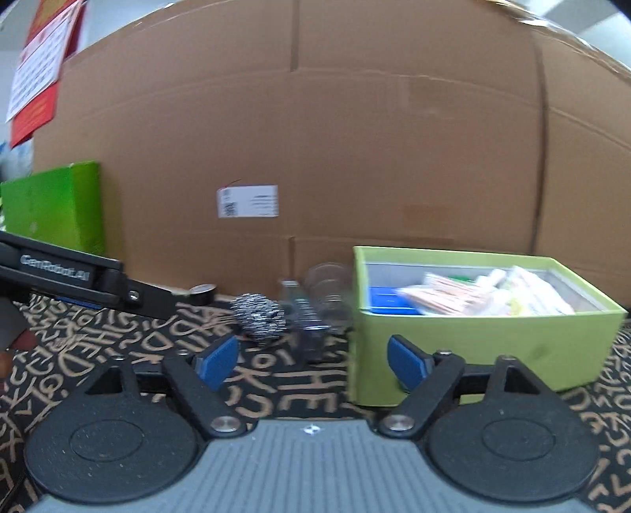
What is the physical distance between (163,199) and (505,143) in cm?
50.1

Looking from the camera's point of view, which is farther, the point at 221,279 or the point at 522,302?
the point at 221,279

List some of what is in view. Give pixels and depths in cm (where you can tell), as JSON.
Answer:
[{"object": "light green box", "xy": [473, 347], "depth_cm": 19.3}, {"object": "steel wool scrubber", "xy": [258, 313], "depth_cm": 30.2}, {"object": "clear cup", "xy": [329, 287]}, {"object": "small black roll", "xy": [201, 294], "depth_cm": 38.5}, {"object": "tall cardboard wall", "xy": [315, 138], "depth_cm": 34.2}, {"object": "green carton", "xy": [55, 208]}]

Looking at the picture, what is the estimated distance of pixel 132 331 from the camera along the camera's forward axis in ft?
0.968

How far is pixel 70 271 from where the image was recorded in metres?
0.106

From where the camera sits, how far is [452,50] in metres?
0.268

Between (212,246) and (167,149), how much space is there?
0.168 metres

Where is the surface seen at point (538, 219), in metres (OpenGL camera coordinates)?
(0.320, 0.064, -0.316)

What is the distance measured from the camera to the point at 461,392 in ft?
0.253

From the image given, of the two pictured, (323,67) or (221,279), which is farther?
(221,279)

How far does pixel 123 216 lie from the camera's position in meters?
0.432

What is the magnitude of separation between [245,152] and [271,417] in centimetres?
31.8

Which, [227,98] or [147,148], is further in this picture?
[147,148]

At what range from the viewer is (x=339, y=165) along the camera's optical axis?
348mm

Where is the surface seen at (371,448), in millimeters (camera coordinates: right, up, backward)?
(12, -35, -47)

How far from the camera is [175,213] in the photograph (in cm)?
41.1

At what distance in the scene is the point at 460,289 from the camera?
27.8 cm

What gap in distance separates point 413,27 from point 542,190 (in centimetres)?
27.9
